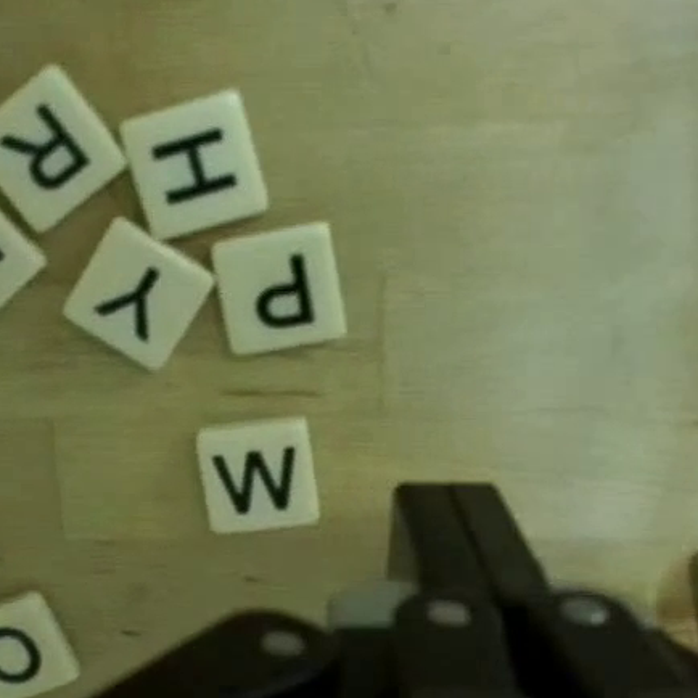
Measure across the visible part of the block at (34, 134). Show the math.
Actual size: about 1.8 cm
Endpoints: (7, 100), (85, 198)
Size in pixels = sqrt((85 - 7)^2 + (198 - 100)^2) = 125 px
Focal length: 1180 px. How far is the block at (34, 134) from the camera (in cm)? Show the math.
Distance = focal length * actual size / size in pixels = 1180 * 1.8 / 125 = 17.0 cm
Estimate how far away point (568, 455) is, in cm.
19.6
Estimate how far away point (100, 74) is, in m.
0.18
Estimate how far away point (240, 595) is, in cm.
21.1
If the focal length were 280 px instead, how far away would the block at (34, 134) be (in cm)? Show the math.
Distance = focal length * actual size / size in pixels = 280 * 1.8 / 125 = 4.0 cm
